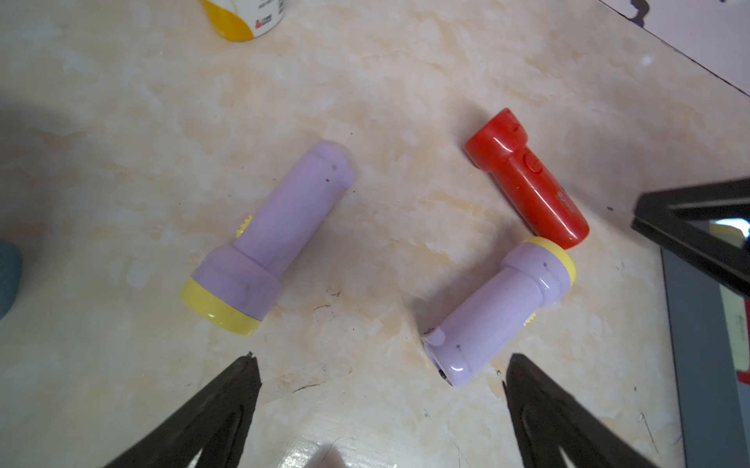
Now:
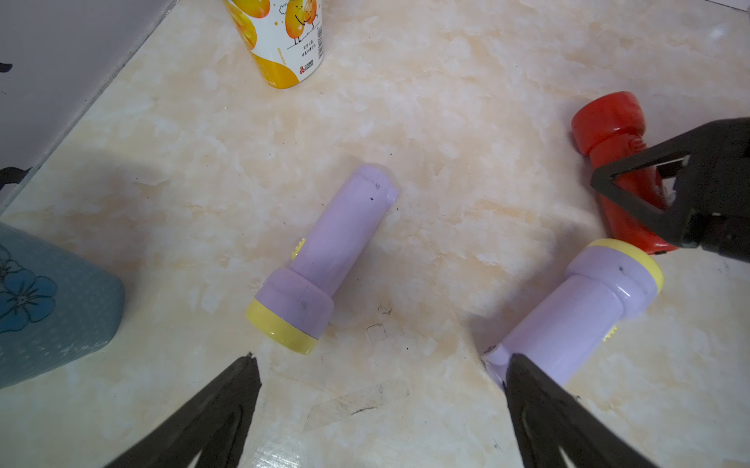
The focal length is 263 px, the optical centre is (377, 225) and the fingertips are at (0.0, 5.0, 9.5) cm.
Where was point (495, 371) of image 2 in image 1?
[432, 350]
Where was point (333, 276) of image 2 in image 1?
[282, 258]
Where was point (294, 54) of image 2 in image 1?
[249, 4]
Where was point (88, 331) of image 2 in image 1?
out of view
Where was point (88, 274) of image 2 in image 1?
out of view
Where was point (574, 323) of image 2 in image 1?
[503, 310]
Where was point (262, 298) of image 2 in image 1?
[200, 279]
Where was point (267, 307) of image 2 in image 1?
[206, 288]
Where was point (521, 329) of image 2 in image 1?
[458, 314]
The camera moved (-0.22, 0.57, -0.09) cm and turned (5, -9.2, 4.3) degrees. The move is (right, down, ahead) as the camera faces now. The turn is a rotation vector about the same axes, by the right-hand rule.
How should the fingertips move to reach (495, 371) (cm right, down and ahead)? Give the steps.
In image 1: (432, 350)
Lens distortion: small
With the camera's turn undone = (432, 350) rotated by (-5, 9.2, -4.3) degrees = (493, 380)
Disparity in y = 380 - 371 = 9 px, too small to triangulate
Depth ≈ 16.2 cm
Right of the camera ≈ 7.3 cm
Down from the camera ≈ 8.5 cm
Offset = (right, down, depth) - fingertips = (7.3, 8.5, 16.2) - (0.0, 5.0, 9.5) = (7.3, 3.5, 6.7) cm
If I closed now, would that point be between the fingertips? no
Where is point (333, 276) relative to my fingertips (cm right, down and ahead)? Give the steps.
In image 1: (282, 258)
Lens distortion: small
With the camera's turn undone = (282, 258) rotated by (-5, 9.2, -4.3) degrees = (330, 285)
Disparity in y = 285 - 276 = 9 px, too small to triangulate
Depth ≈ 16.5 cm
Right of the camera ≈ -2.7 cm
Down from the camera ≈ 3.0 cm
Offset = (right, down, depth) - fingertips = (-2.7, 3.0, 16.5) - (0.0, 5.0, 9.5) = (-2.7, -2.0, 7.0) cm
If I closed now, would that point be between the fingertips? no
